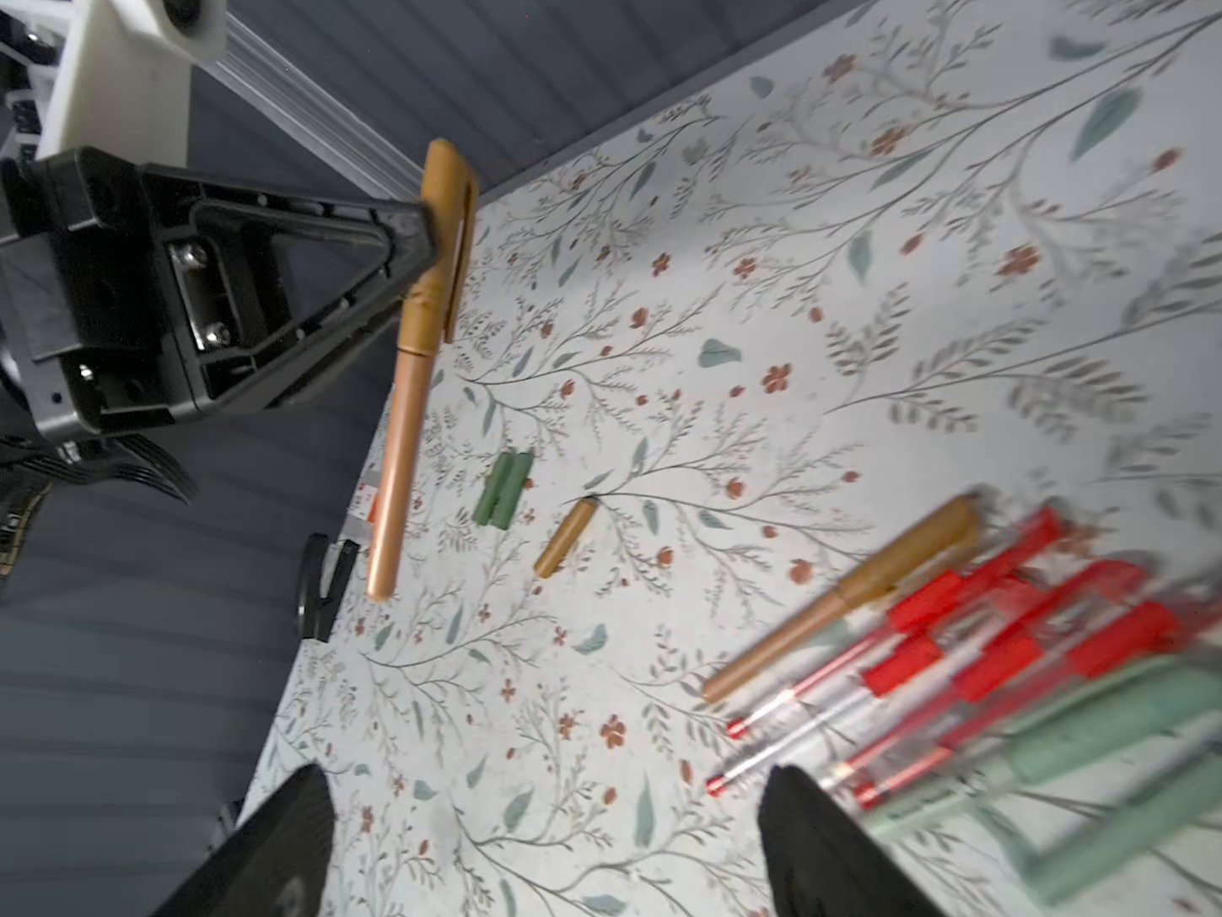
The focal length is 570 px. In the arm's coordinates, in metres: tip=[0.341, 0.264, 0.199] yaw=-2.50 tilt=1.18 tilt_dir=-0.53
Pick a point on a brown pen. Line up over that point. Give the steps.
Brown pen: pixel (448, 178)
Where the gripper would land: (897, 833)
Error right in the image ≈ -0.011 m
Error up in the image ≈ 0.138 m
Image right, in the arm's axes = (cos(yaw), sin(yaw)) = (cos(-2.50), sin(-2.50)) = (-0.801, -0.598)
Image up, in the arm's axes = (-sin(yaw), cos(yaw)) = (0.598, -0.801)
Move = error right · image right + error up · image up = -0.011 · (-0.801, -0.598) + 0.138 · (0.598, -0.801) = (0.091, -0.104) m
New position = tip + move = (0.341, 0.264) + (0.091, -0.104) = (0.432, 0.160) m
Length of the move = √(0.091² + (-0.104)²) = 0.138 m
Lined up already (within 0.02 m)? 0.138 ≥ 0.02, so no
